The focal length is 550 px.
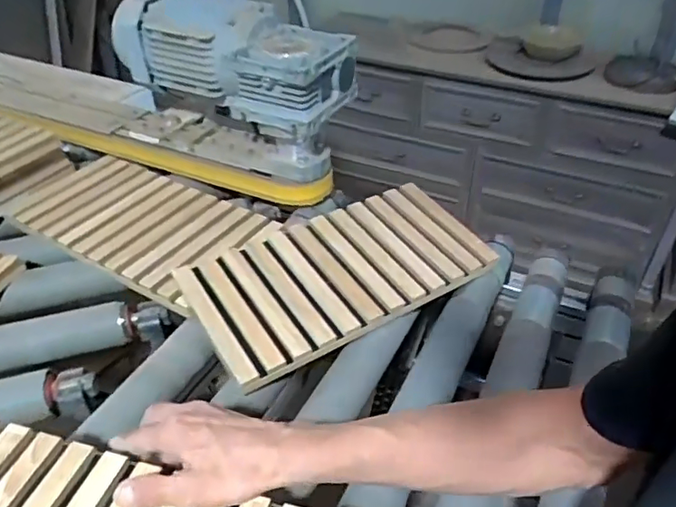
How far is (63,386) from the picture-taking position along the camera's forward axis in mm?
608

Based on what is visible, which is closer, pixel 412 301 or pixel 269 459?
pixel 269 459

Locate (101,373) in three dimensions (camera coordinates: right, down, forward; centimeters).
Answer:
(-28.7, 14.6, 68.4)

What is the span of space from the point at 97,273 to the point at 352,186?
1.273 metres

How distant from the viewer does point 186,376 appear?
60.8 cm

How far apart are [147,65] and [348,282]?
470mm

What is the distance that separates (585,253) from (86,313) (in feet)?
5.094

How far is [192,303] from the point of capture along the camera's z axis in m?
0.631

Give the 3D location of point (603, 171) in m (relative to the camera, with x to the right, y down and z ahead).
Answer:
(0.772, -0.239, 1.571)

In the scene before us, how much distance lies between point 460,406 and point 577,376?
255 millimetres

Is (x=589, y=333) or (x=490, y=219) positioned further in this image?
(x=490, y=219)

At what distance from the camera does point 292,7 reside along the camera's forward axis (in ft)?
6.976

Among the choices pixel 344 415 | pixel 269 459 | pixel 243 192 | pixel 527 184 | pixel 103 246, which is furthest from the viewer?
pixel 527 184

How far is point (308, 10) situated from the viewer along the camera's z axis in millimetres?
2044

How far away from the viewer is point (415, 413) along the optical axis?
43.1cm

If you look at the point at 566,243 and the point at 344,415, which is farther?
the point at 566,243

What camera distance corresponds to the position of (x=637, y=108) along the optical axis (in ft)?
4.710

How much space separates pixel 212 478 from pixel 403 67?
54.19 inches

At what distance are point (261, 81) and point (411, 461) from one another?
1.624 feet

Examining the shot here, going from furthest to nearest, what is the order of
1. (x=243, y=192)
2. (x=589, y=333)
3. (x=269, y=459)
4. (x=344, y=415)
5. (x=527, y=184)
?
(x=527, y=184) → (x=243, y=192) → (x=589, y=333) → (x=344, y=415) → (x=269, y=459)

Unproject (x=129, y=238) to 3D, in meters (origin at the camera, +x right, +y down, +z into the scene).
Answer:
(-0.276, -0.020, 0.745)

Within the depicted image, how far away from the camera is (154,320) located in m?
0.689

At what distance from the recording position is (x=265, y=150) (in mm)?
809
